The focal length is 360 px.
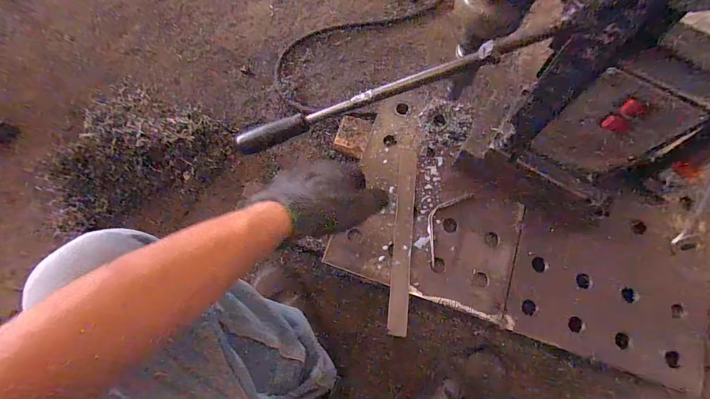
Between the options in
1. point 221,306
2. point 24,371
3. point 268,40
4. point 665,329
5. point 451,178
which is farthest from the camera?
point 268,40

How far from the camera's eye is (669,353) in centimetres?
46.0

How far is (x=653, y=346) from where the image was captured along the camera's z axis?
47.7cm

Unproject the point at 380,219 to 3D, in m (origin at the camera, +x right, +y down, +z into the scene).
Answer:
(0.045, 0.036, 0.631)

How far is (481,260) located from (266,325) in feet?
1.205

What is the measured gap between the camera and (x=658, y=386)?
0.463 metres

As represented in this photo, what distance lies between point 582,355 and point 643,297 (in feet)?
0.386

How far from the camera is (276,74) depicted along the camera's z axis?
81.4 cm

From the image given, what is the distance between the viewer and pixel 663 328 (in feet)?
1.550

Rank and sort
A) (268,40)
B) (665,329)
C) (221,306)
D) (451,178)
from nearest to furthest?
(221,306) < (665,329) < (451,178) < (268,40)

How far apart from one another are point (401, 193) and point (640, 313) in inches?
15.12

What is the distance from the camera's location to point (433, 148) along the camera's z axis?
0.661 metres

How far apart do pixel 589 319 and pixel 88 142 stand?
35.51 inches

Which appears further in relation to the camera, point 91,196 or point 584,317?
point 91,196

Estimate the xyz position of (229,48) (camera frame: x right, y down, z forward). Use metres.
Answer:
(-0.291, -0.350, 0.827)

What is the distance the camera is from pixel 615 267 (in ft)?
1.725

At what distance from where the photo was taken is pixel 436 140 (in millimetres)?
665

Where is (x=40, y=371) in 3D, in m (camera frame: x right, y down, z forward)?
(-0.182, 0.100, 0.206)

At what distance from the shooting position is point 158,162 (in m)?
0.715

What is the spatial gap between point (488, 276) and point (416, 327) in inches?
5.76

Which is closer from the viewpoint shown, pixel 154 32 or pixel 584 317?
pixel 584 317

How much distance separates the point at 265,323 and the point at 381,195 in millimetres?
309

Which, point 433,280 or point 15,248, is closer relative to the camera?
point 433,280
